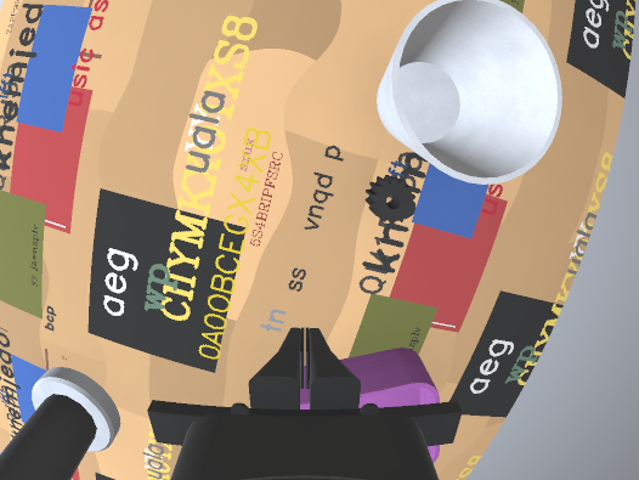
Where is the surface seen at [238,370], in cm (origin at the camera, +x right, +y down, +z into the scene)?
(-6.3, 10.3, 28.9)

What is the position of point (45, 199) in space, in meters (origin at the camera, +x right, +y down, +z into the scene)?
(-0.211, -0.029, 0.246)

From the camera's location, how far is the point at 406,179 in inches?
10.12

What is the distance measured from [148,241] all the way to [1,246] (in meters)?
0.148

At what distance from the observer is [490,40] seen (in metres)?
0.173

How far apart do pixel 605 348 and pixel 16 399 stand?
2.036m

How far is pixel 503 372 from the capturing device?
0.306m

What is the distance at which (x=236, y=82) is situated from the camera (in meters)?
0.234

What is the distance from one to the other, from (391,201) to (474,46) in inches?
4.50

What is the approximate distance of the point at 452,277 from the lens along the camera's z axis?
0.912 feet

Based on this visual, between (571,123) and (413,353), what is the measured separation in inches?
8.69

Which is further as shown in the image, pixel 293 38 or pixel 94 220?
pixel 94 220

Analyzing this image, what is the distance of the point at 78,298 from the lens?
10.54 inches

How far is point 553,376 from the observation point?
4.719 feet

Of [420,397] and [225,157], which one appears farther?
[420,397]

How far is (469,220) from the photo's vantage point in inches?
10.52
